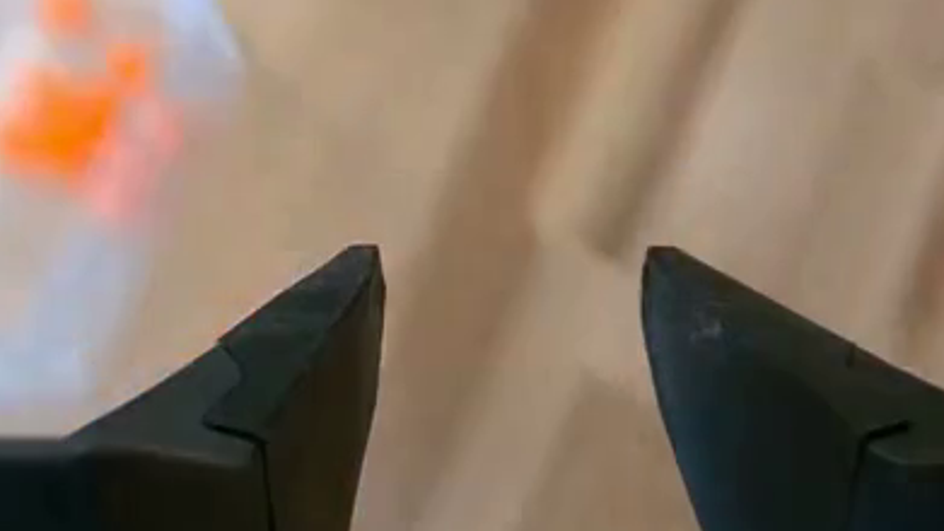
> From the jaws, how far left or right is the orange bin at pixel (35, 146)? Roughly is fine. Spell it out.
twenty centimetres left
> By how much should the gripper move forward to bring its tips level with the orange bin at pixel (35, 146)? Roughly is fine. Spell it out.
twenty-four centimetres
